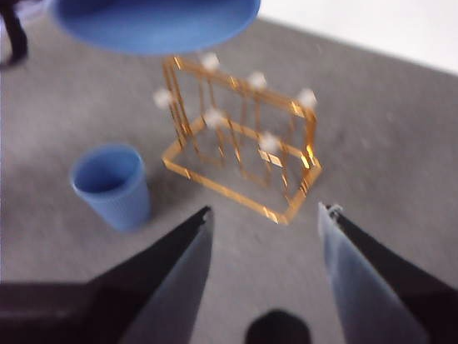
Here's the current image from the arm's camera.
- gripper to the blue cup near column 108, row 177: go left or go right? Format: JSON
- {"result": "left"}
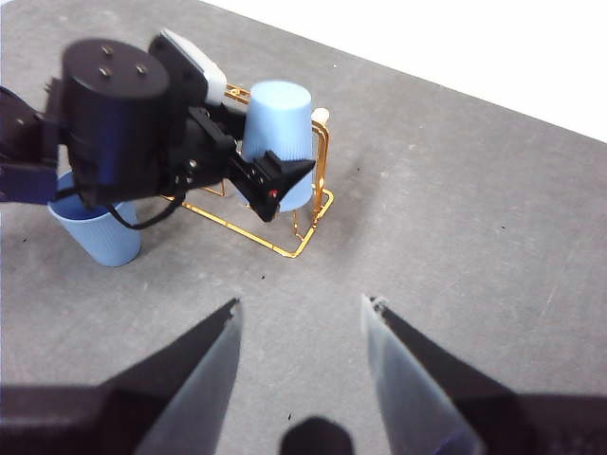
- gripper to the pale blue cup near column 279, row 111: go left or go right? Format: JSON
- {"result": "left"}
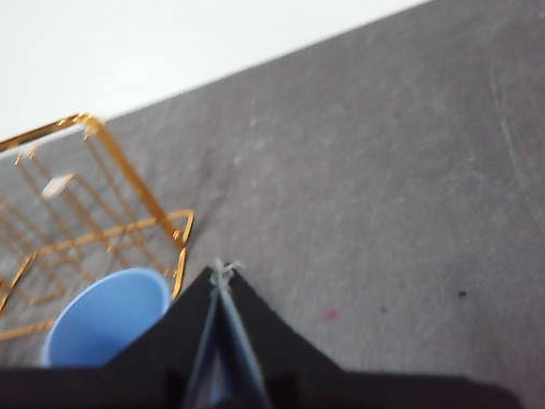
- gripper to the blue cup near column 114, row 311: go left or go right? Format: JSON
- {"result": "left"}
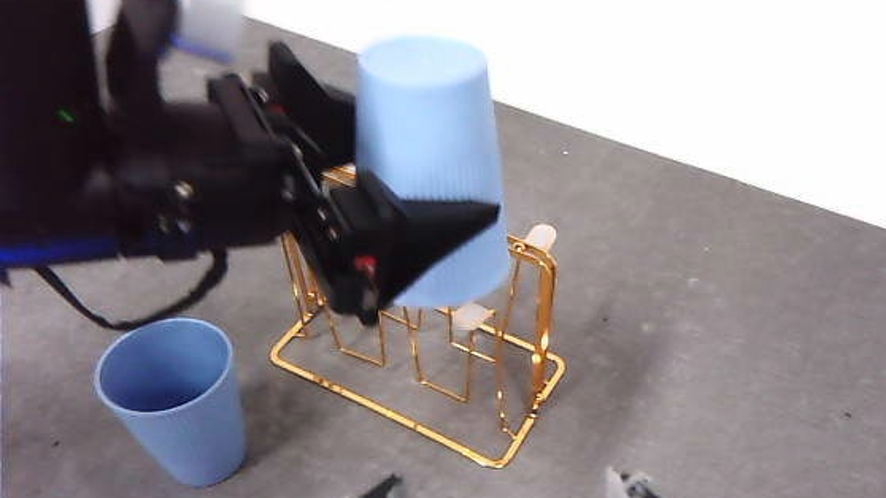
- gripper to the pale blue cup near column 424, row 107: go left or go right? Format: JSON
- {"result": "left"}
